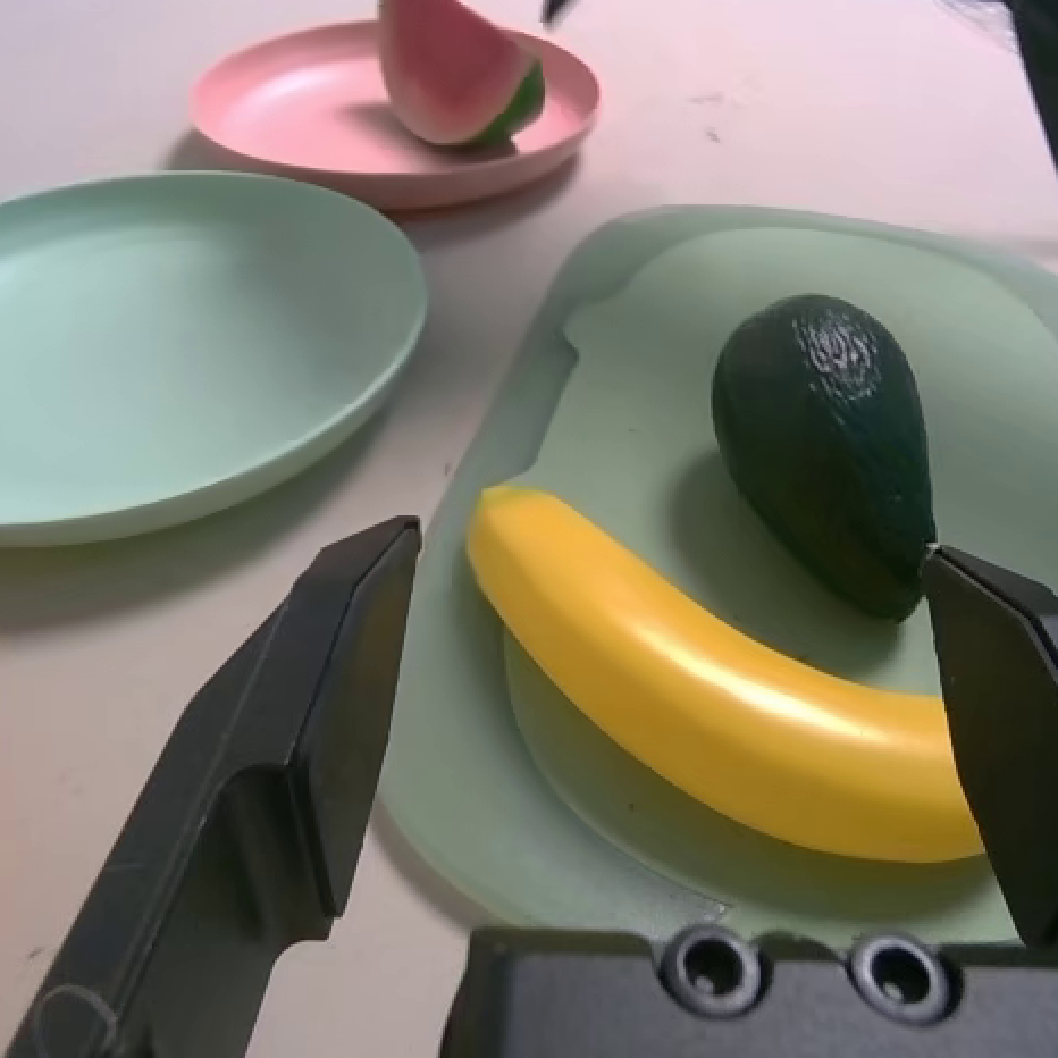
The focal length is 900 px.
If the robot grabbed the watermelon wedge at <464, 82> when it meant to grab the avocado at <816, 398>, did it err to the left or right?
Left
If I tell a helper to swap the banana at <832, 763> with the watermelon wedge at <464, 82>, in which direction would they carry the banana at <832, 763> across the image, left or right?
Left
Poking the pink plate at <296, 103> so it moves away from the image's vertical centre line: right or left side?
Right
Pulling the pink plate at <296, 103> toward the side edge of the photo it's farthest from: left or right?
Right
